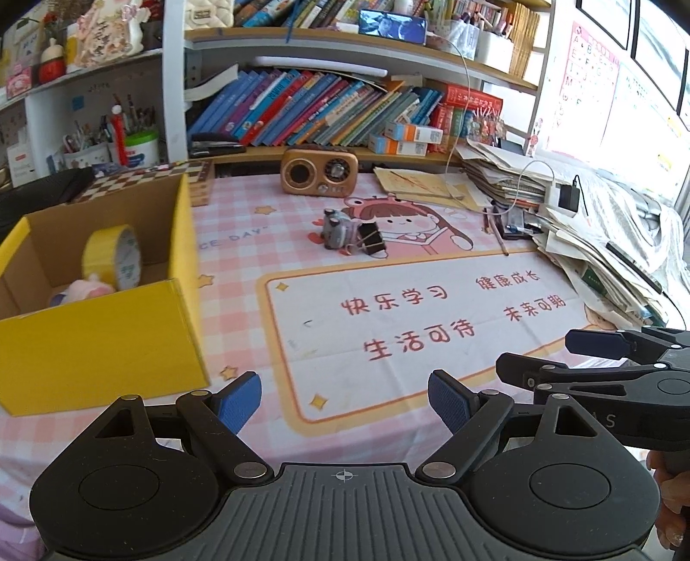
Kindly provide the distance between the surface at <91, 144> and the surface at <331, 349>. Tell me briefly.
Answer:
83.0 centimetres or so.
Kindly provide the distance between the surface at <364, 384> and the surface at <553, 182>. Tell me briefly.
Answer:
68.9 centimetres or so.
Kindly provide the distance between the surface at <432, 214> and the surface at <351, 208>. Tell me briefly.
Answer:
15.2 centimetres or so.
i need the depth for the surface at <331, 349>
Tell me briefly.
Answer:
Around 30.4 centimetres.
Does the surface at <449, 57> fall at a range of less than 100 centimetres from the camera? (yes/no)
Answer:
yes
Are the camera and the surface at <432, 214> less than 100 centimetres apart? (yes/no)
Answer:
yes
